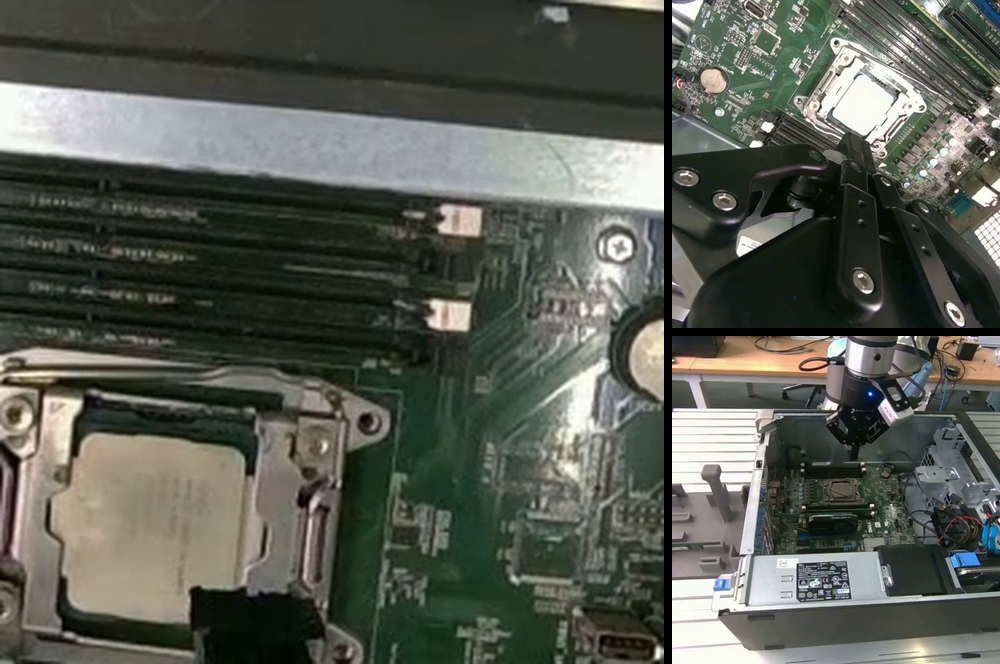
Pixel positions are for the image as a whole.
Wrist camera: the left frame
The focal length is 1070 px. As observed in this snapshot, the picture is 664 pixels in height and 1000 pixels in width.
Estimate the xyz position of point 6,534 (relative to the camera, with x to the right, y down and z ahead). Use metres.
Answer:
(-0.077, 0.048, 0.250)

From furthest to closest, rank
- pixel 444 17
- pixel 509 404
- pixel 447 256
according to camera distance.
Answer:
pixel 509 404
pixel 447 256
pixel 444 17

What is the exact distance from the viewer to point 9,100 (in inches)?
3.76

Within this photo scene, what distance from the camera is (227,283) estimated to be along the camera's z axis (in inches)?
9.79

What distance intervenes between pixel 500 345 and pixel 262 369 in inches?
2.24

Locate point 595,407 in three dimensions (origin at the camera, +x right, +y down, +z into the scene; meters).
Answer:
(0.061, 0.017, 0.264)

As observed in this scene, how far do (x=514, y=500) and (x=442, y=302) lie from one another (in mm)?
57

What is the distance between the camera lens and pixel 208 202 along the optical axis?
24.6cm

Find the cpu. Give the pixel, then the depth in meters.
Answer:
[170,525], 0.250 meters

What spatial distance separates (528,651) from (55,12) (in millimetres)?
219

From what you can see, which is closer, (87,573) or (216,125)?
(216,125)

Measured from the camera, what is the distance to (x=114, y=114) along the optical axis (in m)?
0.097

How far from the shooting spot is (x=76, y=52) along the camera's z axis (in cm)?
9.5

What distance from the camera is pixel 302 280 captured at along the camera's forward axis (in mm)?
250

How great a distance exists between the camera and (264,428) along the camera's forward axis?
249mm

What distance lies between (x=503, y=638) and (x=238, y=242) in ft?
0.377

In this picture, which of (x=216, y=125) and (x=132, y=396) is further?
(x=132, y=396)

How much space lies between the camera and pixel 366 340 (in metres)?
0.252
